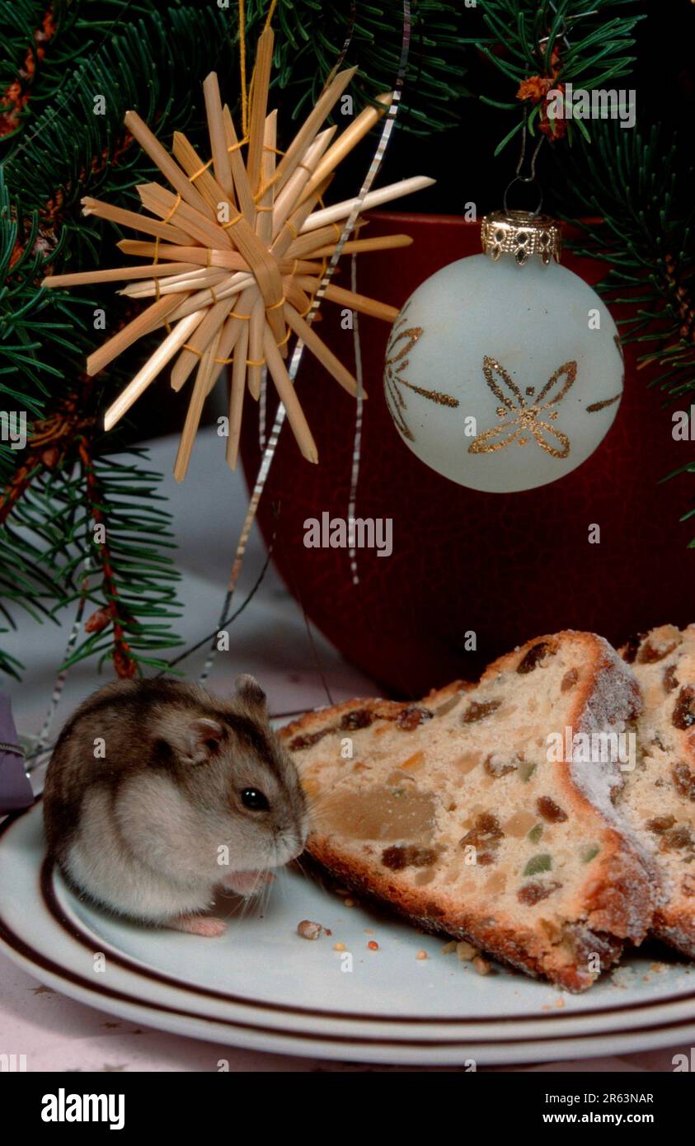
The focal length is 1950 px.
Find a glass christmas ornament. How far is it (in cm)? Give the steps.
Location: (504, 362)
Opposite edges: (486, 490), (527, 213)
Size in the image = √((527 - 486)² + (490 - 213)²) = 280 px
Real size ≈ 6.9 cm
Depth = focal length · real size / size in the image = 1950 · 6.9 / 280 = 48.1 cm
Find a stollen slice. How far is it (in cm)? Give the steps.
Location: (489, 807)
Opposite edges: (296, 721), (657, 886)
Size in the image = √((657 - 296)² + (886 - 721)²) = 397 px
Real size ≈ 10.4 cm
Depth = focal length · real size / size in the image = 1950 · 10.4 / 397 = 51.1 cm
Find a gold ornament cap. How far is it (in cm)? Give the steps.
Location: (521, 237)
Opposite edges: (481, 231), (561, 241)
Size in the image = √((561 - 481)² + (241 - 231)²) = 81 px
Real size ≈ 2.0 cm
Depth = focal length · real size / size in the image = 1950 · 2.0 / 81 = 48.1 cm
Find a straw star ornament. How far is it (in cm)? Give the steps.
Location: (240, 255)
Opposite edges: (175, 475), (270, 31)
Size in the image = √((270 - 175)² + (475 - 31)²) = 454 px
Real size ≈ 11.4 cm
Depth = focal length · real size / size in the image = 1950 · 11.4 / 454 = 49.0 cm
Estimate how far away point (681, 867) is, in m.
0.483
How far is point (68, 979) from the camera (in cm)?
45.6
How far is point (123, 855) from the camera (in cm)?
48.5
